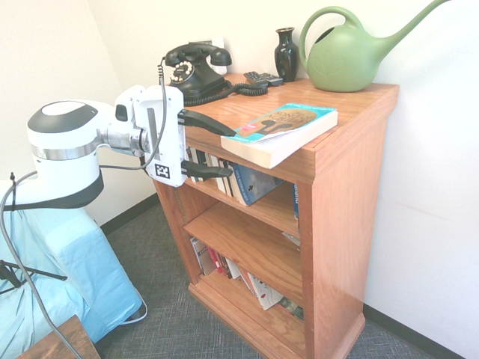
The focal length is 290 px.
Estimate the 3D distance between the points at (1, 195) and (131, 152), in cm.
20.6
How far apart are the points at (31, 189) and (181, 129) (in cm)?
26.8
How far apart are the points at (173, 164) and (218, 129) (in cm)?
12.5
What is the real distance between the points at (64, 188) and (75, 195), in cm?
2.1
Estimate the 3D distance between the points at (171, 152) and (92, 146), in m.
0.13
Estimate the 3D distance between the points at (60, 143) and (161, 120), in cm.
15.8
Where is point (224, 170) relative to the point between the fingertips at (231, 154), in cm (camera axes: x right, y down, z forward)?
-1.3, 2.7, 2.8
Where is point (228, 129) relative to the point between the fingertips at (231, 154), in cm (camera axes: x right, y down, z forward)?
-0.4, -3.9, -3.0
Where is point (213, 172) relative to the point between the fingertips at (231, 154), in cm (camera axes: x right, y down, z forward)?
-3.4, 3.2, 2.5
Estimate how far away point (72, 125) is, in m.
0.46
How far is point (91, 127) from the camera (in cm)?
49.0
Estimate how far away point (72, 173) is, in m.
0.48
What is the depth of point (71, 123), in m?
0.46
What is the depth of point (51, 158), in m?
0.46
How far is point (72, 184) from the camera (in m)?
0.49
